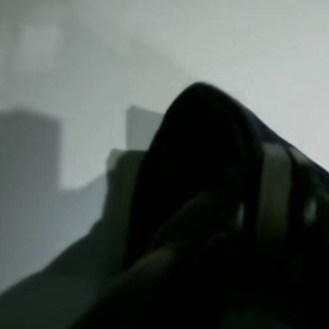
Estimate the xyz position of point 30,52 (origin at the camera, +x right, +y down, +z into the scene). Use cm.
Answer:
(-6.5, -5.7, 21.3)

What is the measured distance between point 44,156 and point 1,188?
23mm

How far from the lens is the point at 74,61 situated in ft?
0.712

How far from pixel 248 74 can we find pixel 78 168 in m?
0.120

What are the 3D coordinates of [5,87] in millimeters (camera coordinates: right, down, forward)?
(-74, -37, 205)

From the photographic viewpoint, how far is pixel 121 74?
0.220 metres

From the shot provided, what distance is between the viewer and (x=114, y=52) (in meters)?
0.224

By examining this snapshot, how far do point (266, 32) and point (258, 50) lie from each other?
0.018 metres

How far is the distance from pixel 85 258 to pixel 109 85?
9.3 cm

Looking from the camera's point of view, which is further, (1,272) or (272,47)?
(272,47)

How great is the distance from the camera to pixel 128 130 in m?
0.211

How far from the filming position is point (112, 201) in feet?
0.650

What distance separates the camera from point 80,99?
212 millimetres

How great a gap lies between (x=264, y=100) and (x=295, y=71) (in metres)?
0.037

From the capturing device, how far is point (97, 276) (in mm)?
185

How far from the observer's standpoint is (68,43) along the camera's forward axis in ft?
0.719

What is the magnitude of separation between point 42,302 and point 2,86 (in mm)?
105

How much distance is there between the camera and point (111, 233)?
0.193 m

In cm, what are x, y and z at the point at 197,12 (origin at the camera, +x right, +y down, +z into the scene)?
(2.3, -9.8, 24.4)

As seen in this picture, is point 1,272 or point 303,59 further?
point 303,59
